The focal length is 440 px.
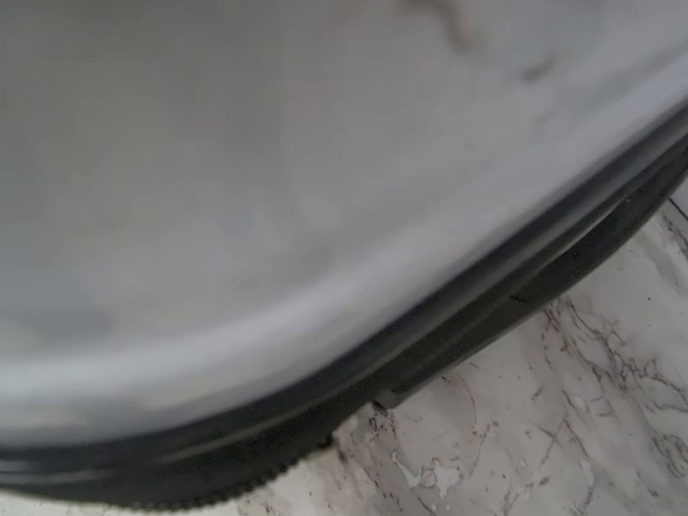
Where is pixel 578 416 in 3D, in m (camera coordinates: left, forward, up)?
(-0.110, 0.207, -0.070)

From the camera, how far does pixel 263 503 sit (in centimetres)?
16.6

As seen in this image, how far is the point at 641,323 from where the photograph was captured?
0.786ft

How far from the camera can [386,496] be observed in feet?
0.574

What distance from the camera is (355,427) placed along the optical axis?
0.188 meters

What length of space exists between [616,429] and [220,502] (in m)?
0.182

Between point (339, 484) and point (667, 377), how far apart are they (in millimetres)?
175

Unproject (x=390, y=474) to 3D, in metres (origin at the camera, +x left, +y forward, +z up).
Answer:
(-0.019, 0.180, -0.086)

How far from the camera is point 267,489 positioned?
0.555 ft

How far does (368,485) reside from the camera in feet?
0.578

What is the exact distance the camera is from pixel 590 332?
0.759 feet

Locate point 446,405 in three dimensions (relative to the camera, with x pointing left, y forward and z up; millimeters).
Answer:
(-46, 199, -63)

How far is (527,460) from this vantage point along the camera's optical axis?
19.2 centimetres

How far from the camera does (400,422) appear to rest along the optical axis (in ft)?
0.629
